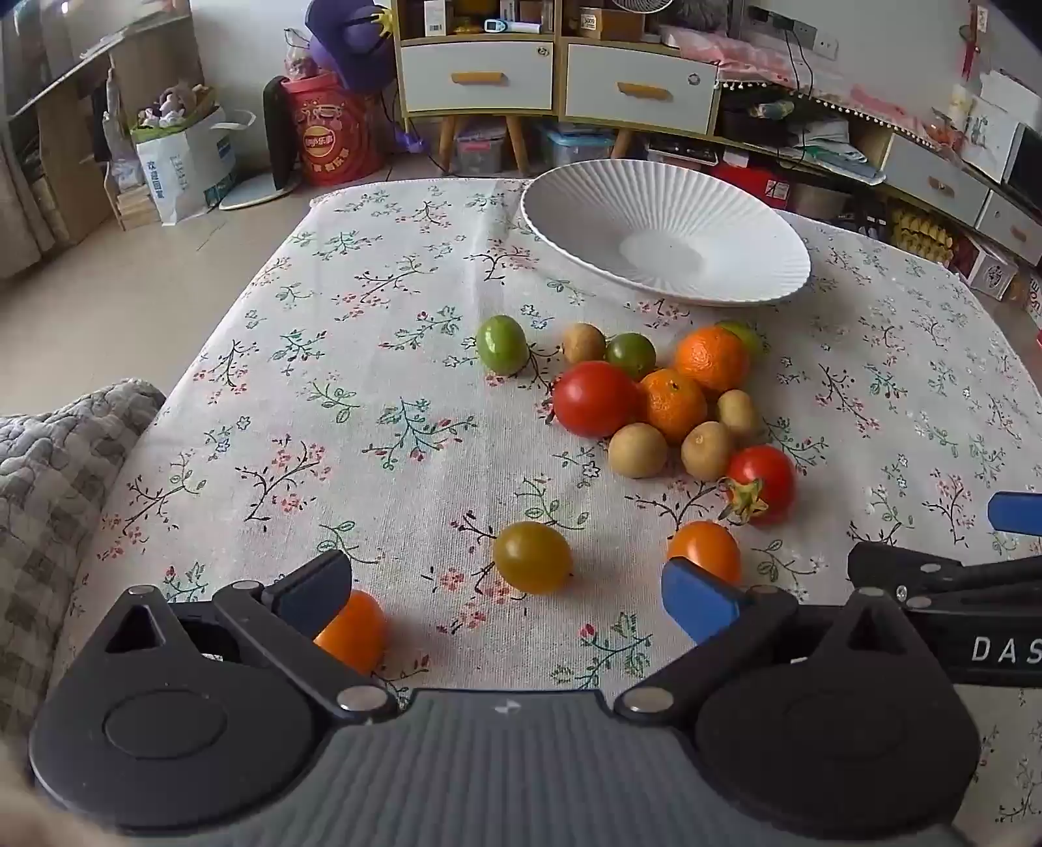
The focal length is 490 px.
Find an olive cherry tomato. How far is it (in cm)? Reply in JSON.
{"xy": [533, 555], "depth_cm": 17.7}
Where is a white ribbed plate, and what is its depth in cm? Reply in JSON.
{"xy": [664, 222], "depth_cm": 34.3}
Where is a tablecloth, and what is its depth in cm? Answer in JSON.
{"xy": [273, 364], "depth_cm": 27.3}
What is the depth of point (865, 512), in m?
0.20
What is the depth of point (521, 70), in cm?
86.8
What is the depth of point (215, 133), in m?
1.01
